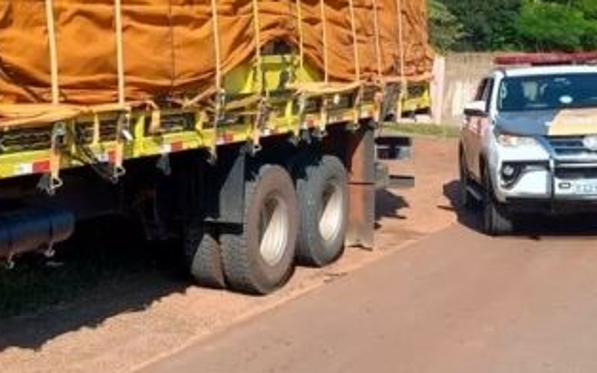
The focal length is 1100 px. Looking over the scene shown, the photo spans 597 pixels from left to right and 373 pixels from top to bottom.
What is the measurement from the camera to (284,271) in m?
8.99

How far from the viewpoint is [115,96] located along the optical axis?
6393mm

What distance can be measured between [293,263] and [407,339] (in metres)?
2.44

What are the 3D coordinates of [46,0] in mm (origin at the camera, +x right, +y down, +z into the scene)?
(-1358, -1000, 5835)

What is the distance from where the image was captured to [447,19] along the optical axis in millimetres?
39420

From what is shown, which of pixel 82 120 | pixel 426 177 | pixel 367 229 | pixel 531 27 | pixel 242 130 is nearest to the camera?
pixel 82 120

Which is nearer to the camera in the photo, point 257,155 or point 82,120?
point 82,120

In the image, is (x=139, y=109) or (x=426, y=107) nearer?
(x=139, y=109)

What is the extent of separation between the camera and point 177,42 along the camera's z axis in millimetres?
7122

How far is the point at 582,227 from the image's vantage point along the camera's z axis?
482 inches

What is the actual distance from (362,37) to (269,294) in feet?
9.75

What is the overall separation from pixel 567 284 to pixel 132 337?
12.3 feet

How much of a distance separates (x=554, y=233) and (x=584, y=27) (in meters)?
35.0

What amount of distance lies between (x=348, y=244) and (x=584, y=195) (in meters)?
2.32

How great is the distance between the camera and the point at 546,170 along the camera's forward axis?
11.0 metres

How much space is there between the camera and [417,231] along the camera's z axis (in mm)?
12307

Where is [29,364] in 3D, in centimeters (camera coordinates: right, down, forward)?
(-159, 105, 643)

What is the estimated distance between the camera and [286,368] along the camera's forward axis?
647 cm

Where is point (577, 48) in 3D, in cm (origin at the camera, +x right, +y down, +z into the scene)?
(1077, -538, 4381)

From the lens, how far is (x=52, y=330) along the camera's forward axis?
7244 mm

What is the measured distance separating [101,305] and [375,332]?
2.04 m

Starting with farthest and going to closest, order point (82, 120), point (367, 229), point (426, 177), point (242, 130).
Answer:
point (426, 177) > point (367, 229) > point (242, 130) > point (82, 120)

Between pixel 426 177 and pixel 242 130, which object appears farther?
pixel 426 177
